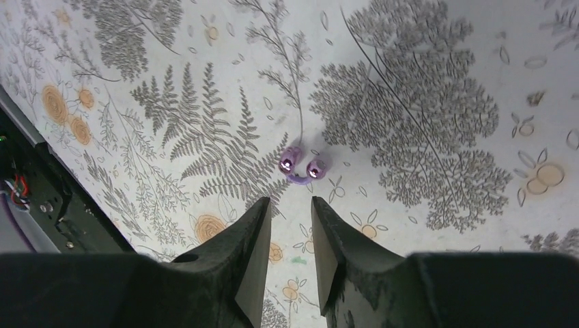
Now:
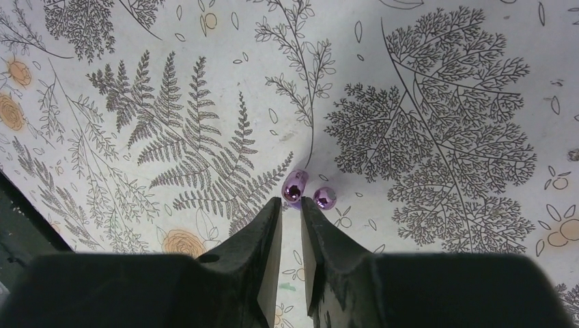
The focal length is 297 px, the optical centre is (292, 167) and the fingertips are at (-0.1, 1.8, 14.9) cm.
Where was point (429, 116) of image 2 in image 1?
[394, 84]
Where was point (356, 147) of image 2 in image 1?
[337, 121]
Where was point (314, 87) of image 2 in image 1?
[296, 74]
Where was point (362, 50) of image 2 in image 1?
[330, 36]
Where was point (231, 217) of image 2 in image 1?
[245, 198]
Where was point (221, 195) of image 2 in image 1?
[235, 179]
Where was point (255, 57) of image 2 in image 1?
[248, 56]
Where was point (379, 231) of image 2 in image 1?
[369, 197]
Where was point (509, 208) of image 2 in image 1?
[483, 160]
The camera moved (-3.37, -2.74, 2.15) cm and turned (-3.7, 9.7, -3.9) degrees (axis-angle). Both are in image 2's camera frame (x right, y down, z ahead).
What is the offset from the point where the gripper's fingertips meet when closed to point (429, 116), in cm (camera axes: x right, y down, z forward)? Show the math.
In image 1: (394, 84)
Lens distortion: small
Corrected for the turn = (394, 84) rotated by (3.7, -9.7, 3.9) degrees = (348, 72)
Parallax in x = 348 - 429 = -81 px
Pixels from centre = 348 - 292 = 56 px
Depth = (focal length * move right - pixels from centre * move ahead) / parallax = (297 * (-3.37) - 56 * 2.15) / (-81) = (-1000.89 - 120.4) / (-81) = -1121.29 / (-81) = 13.8 cm
Right of the camera = (x - centre x) * depth / focal length = (429 - 292) * 13.8 / 297 = 6.4 cm
Down from the camera = (y - centre y) * depth / focal length = (116 - 167) * 13.8 / 297 = -2.4 cm
From the fingertips = (right, down, depth) - fingertips = (6.4, -2.4, 13.8) - (-0.1, 1.8, 14.9) = (6.5, -4.2, -1.1) cm
Is that point where the fingertips would close? no
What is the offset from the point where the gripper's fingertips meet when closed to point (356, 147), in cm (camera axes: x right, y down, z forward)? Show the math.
In image 1: (337, 121)
Lens distortion: small
Corrected for the turn = (337, 121) rotated by (3.7, -9.7, 3.9) degrees = (290, 103)
Parallax in x = 290 - 356 = -66 px
Pixels from centre = 290 - 292 = -2 px
Depth = (focal length * move right - pixels from centre * move ahead) / parallax = (297 * (-3.37) - (-2) * 2.15) / (-66) = (-1000.89 - (-4.3)) / (-66) = -996.59 / (-66) = 15.1 cm
Right of the camera = (x - centre x) * depth / focal length = (356 - 292) * 15.1 / 297 = 3.3 cm
Down from the camera = (y - centre y) * depth / focal length = (147 - 167) * 15.1 / 297 = -1.0 cm
From the fingertips = (right, down, depth) - fingertips = (3.3, -1.0, 15.1) - (-0.1, 1.8, 14.9) = (3.4, -2.8, 0.2) cm
Is that point where the fingertips would close? no
